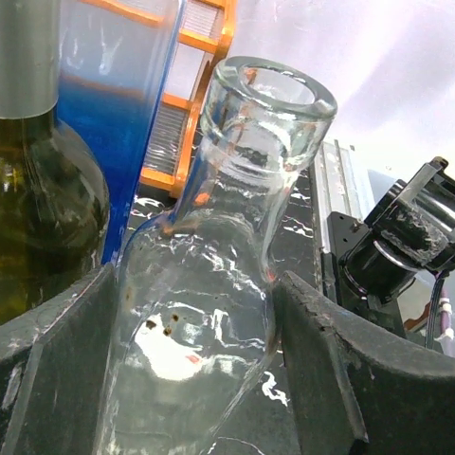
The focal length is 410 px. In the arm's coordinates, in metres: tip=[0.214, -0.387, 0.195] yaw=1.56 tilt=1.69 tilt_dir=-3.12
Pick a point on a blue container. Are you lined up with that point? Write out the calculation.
Blue container: at (118, 47)
Where the gripper would land, going straight down: (195, 280)
Error right in the image ≈ -0.047 m
Error up in the image ≈ 0.073 m
Image right, in the arm's axes = (cos(yaw), sin(yaw)) = (cos(1.56), sin(1.56)) = (0.011, 1.000)
Image up, in the arm's axes = (-sin(yaw), cos(yaw)) = (-1.000, 0.011)
Move = error right · image right + error up · image up = -0.047 · (0.011, 1.000) + 0.073 · (-1.000, 0.011) = (-0.074, -0.046) m
New position = tip + move = (0.214, -0.387) + (-0.074, -0.046) = (0.140, -0.433) m
Length of the move = √((-0.074)² + (-0.046)²) = 0.087 m
Lined up (within 0.02 m)? 0.087 ≥ 0.02, so no
